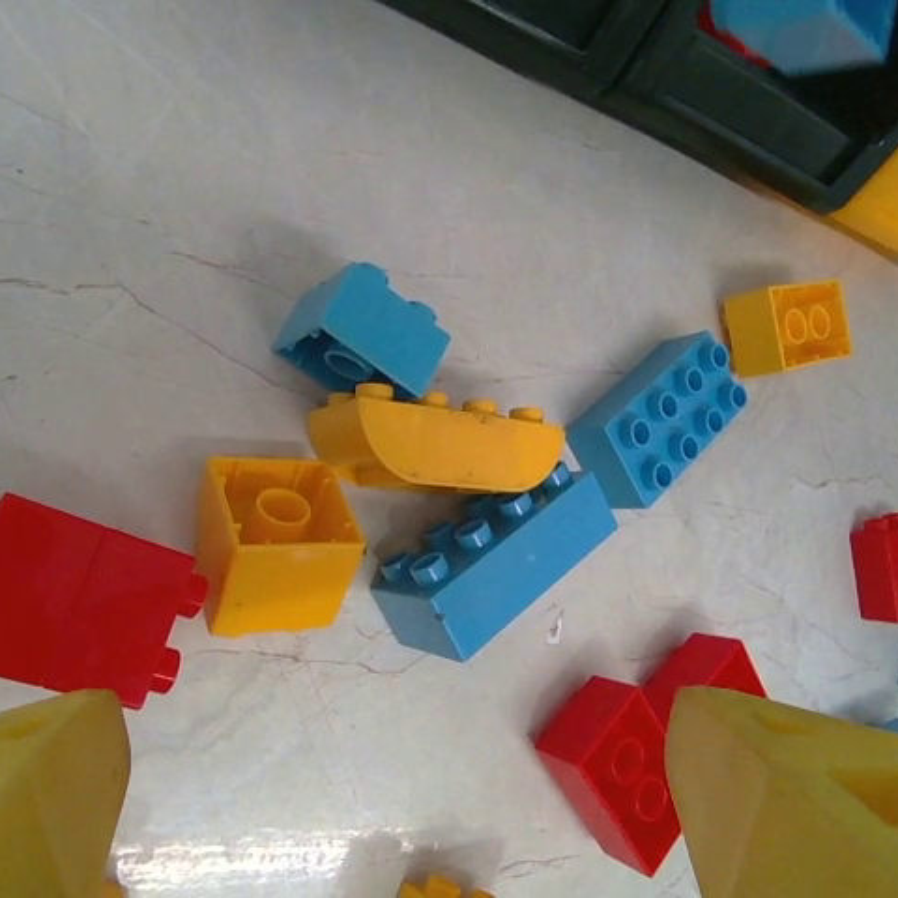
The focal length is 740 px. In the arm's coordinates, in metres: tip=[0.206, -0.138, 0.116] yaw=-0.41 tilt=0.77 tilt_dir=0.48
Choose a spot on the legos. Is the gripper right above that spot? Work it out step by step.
Legos: at (494, 550)
Spot straight below the gripper: (177, 641)
Error right in the picture ~ 0.071 m
Error up in the picture ~ 0.021 m
Picture right, in the arm's axes = (cos(yaw), sin(yaw)) = (cos(-0.41), sin(-0.41)) = (0.917, -0.399)
Picture up, in the arm's axes = (-sin(yaw), cos(yaw)) = (0.399, 0.917)
Move = error right * picture right + error up * picture up = 0.071 * (0.917, -0.399) + 0.021 * (0.399, 0.917) = (0.073, -0.009) m
New position = tip + move = (0.206, -0.138) + (0.073, -0.009) = (0.279, -0.147) m
Distance to move = sqrt(0.073**2 + (-0.009)**2) = 0.074 m
Lined up (within 0.02 m)? 0.074 >= 0.02, so no
